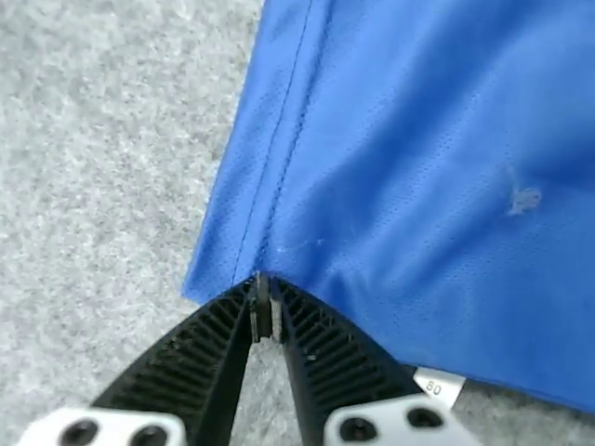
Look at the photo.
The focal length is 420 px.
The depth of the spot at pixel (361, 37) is 0.119 m.
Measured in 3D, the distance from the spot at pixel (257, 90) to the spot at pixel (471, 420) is 0.116 m.
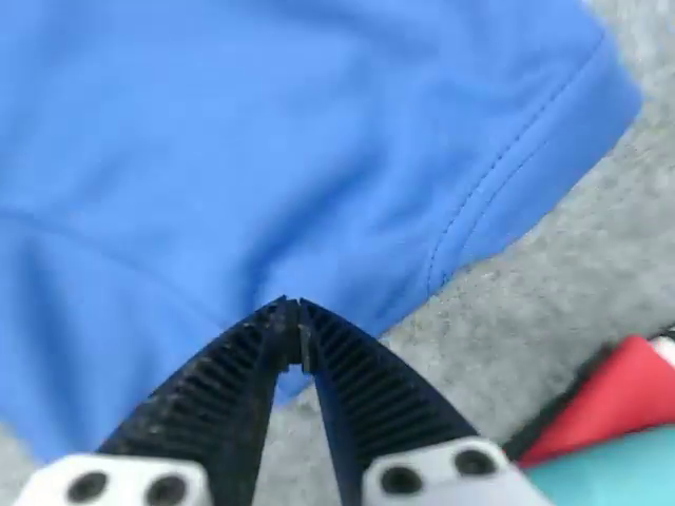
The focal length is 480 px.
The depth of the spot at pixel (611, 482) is 0.132 m.
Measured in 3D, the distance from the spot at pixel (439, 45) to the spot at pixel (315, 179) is 0.052 m.
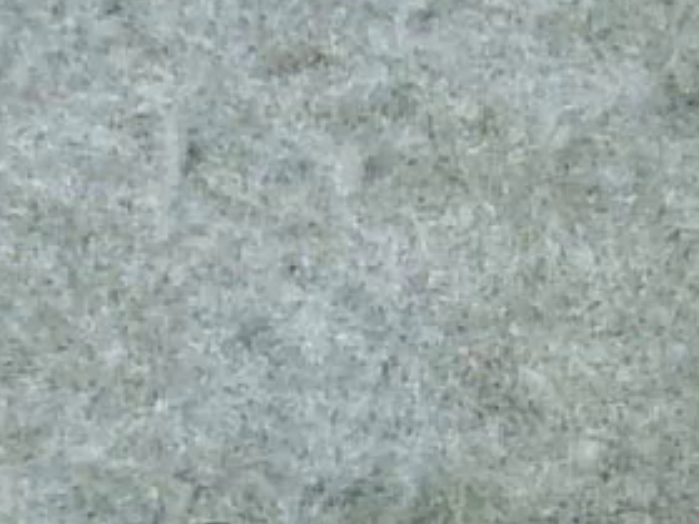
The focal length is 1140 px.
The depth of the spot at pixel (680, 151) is 0.173 m.
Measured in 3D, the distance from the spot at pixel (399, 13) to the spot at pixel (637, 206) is 0.047 m.
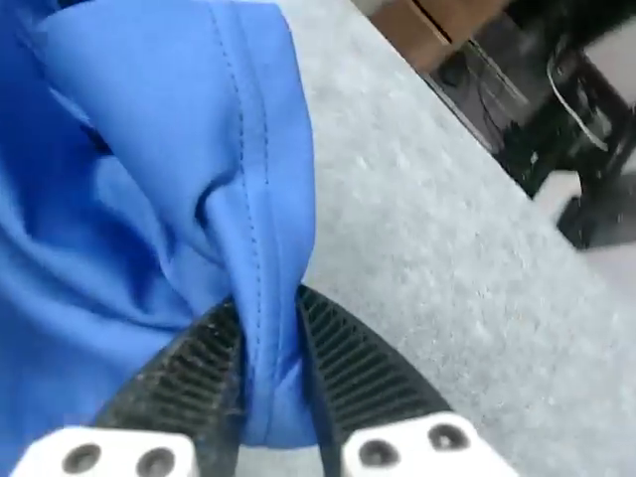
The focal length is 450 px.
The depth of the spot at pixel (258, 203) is 0.119 m.
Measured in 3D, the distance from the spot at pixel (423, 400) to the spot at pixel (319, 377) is 0.022 m.
